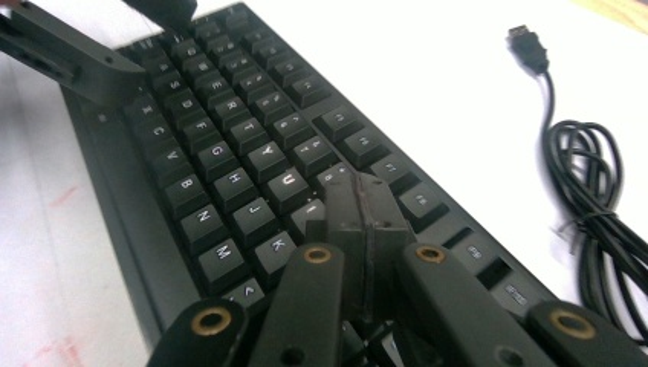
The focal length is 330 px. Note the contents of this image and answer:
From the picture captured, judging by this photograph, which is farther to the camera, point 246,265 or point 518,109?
point 518,109

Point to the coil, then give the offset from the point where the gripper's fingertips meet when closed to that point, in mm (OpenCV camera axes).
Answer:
(596,207), offset (114, 4, 36)

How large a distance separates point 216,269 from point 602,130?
0.20 metres

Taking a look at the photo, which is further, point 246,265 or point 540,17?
point 540,17

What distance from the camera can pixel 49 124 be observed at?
0.19 m

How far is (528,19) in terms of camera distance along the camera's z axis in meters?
0.25

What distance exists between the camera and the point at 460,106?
200 millimetres

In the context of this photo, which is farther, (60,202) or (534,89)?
(534,89)

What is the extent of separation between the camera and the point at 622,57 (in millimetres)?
228

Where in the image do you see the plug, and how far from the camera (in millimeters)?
[528,38], 224 millimeters

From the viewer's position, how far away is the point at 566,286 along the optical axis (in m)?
0.14

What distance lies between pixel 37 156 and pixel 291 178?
14.6 cm

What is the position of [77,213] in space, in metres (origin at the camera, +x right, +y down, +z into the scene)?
(-0.119, 0.015, 0.160)

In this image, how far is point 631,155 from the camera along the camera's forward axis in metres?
0.18

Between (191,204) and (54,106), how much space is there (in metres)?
0.14

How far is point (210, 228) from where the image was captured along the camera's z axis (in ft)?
0.43

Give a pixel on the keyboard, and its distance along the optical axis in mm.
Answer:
(222, 152), 154 mm

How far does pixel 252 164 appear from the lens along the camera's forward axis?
0.490ft

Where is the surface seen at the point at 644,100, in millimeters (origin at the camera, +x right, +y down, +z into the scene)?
(198, -51, 204)

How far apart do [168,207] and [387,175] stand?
95mm
